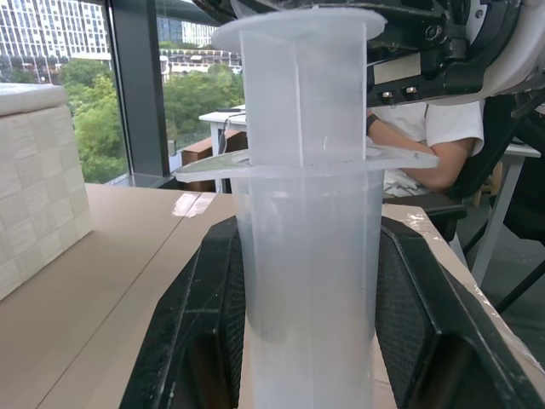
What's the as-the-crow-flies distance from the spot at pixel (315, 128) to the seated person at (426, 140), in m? Just about 0.921 meters.
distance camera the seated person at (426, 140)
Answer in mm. Maybe 888 millimeters.
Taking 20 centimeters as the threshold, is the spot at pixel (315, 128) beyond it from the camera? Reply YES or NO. NO
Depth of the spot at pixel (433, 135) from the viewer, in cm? Looks like 86.7 centimeters.
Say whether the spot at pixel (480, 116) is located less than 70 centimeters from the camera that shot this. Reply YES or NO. NO
